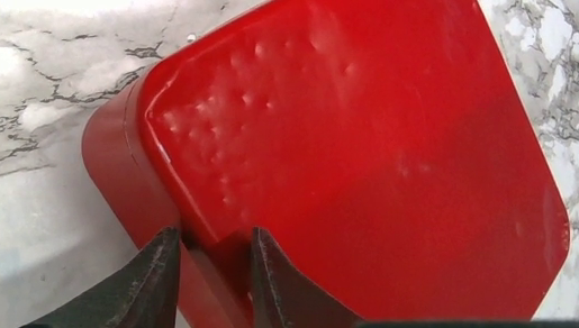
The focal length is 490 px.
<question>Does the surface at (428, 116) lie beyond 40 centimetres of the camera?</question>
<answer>no</answer>
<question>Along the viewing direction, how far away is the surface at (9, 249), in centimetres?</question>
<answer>16.4</answer>
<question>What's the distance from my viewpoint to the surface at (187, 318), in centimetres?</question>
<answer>19.7</answer>
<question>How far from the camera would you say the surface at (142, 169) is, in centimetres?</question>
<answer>14.0</answer>
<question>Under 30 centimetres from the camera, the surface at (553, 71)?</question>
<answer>no</answer>
